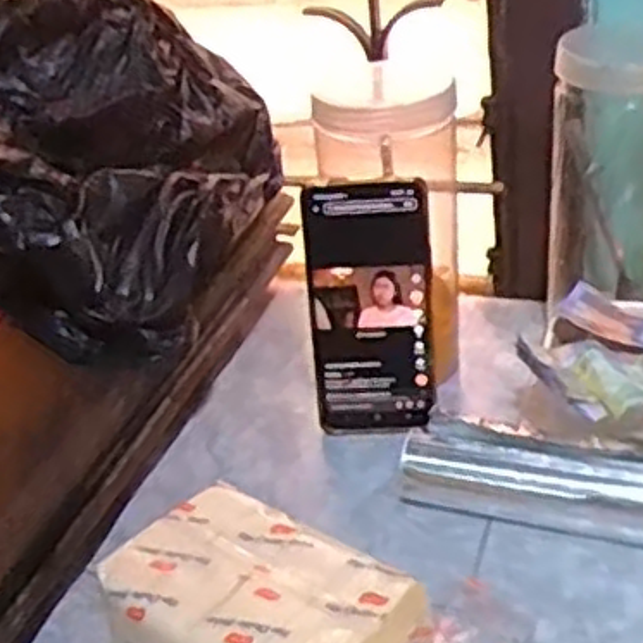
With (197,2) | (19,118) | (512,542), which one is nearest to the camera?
(512,542)

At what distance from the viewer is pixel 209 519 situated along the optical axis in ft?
1.60

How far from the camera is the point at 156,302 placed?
60.9 cm

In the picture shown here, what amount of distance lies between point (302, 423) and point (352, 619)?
254 mm

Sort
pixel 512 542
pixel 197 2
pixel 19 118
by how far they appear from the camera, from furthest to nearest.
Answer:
pixel 197 2 > pixel 19 118 > pixel 512 542

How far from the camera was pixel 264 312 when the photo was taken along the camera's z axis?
803 mm

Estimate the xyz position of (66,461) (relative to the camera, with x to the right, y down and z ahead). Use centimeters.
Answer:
(-14.1, 7.7, 55.3)

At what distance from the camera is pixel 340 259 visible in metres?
0.62

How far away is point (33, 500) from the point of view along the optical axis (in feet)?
1.73

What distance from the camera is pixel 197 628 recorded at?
0.43m

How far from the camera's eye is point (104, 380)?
1.959 ft

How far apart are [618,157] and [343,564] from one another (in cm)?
38.0

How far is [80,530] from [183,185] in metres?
0.23

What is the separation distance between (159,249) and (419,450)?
0.20 metres

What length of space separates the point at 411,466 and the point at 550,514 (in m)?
0.08

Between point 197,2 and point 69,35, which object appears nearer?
point 69,35

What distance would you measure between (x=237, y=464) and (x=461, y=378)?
6.90 inches

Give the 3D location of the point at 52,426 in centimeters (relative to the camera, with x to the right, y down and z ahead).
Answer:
(-15.4, 6.0, 57.4)

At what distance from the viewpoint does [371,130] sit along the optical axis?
625 millimetres

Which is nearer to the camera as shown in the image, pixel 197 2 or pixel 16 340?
pixel 16 340

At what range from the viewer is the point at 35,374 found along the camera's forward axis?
0.63m

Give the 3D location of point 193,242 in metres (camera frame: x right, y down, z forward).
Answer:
(-0.081, -0.050, 0.634)
